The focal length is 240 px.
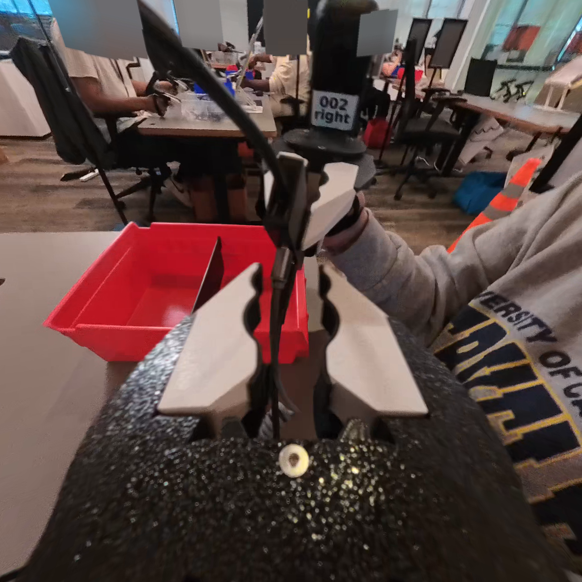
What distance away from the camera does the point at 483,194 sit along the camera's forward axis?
2033mm

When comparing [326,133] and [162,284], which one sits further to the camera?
[162,284]

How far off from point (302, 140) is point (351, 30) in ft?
0.24

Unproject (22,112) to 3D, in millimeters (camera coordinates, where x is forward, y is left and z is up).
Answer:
(2876, 3165, 2097)

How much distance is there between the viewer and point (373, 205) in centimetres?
224.7

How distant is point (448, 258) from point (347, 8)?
0.31 metres

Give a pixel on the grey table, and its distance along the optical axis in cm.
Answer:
(31, 315), 39.5 cm

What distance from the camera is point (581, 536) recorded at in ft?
0.58

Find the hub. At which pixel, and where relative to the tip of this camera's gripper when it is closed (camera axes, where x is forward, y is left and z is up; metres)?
(294, 195), offset (-0.039, -0.002, 0.029)

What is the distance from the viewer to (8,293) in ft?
1.39

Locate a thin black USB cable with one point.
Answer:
(276, 362)

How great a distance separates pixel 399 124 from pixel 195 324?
2.64m

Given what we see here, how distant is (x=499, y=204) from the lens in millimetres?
1223

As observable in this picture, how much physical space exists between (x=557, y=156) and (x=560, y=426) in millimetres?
632

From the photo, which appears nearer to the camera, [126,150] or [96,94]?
[96,94]

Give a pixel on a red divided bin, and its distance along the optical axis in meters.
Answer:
(142, 283), 0.428 meters

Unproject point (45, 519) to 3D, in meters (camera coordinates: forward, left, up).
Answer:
(0.233, 0.235, -0.218)

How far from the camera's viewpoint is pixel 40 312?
0.40 m

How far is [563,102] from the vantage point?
6.362 feet

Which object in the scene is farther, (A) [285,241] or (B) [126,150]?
(B) [126,150]

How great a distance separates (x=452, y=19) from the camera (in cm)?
200.4
